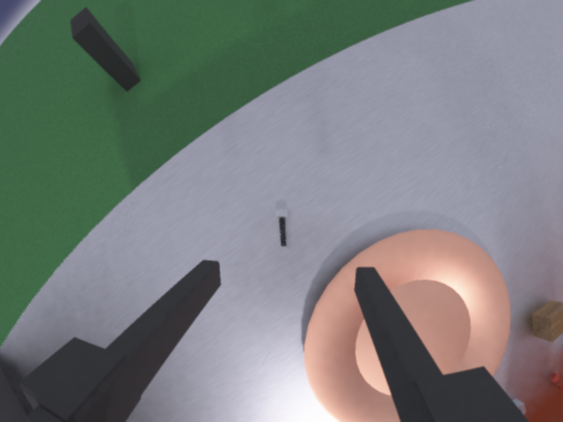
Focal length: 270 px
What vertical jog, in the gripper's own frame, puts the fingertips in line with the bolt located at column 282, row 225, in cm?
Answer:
0.9 up
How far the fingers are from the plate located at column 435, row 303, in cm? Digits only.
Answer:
15.6
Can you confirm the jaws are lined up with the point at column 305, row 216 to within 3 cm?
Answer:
Yes
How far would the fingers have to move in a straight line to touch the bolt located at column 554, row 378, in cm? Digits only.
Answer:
37.6
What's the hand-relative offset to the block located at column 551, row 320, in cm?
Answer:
26.3 to the right, then 8.8 down, then 3.9 forward
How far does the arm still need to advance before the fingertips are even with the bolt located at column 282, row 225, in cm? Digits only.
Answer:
8.6
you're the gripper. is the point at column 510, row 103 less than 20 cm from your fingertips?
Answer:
No
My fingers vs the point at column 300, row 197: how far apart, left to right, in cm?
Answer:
0.4 to the right
